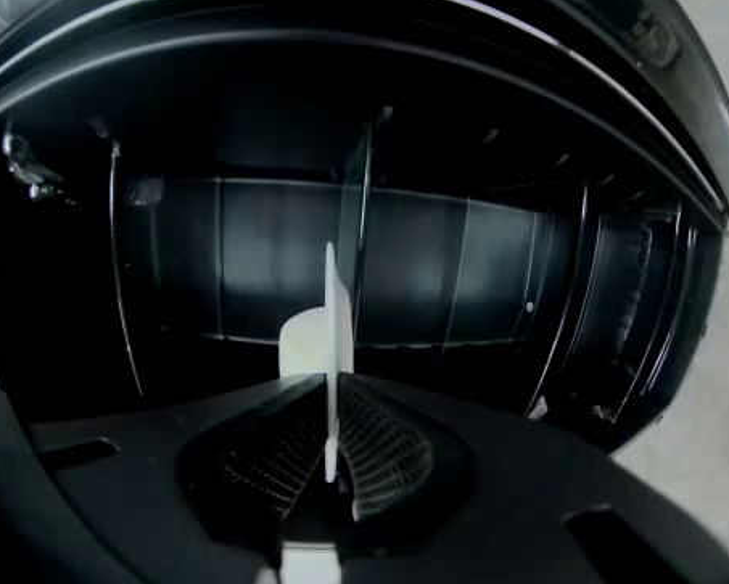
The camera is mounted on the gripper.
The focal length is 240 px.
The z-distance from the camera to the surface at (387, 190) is 35.2cm.
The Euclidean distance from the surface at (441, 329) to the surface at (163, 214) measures 54.0cm.
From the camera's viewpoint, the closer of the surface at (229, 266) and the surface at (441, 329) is the surface at (229, 266).
